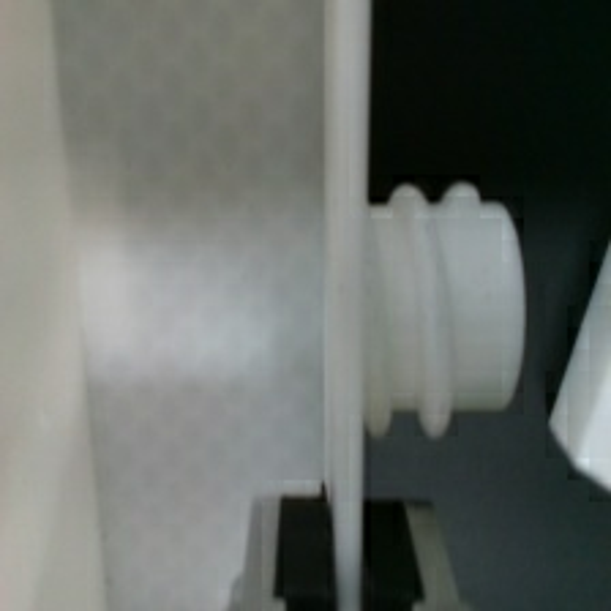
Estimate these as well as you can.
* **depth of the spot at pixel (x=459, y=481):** 11.2cm
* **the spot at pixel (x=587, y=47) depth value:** 9.4cm
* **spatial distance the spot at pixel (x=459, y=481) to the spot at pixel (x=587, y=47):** 6.4cm
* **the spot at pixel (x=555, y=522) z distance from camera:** 11.3cm
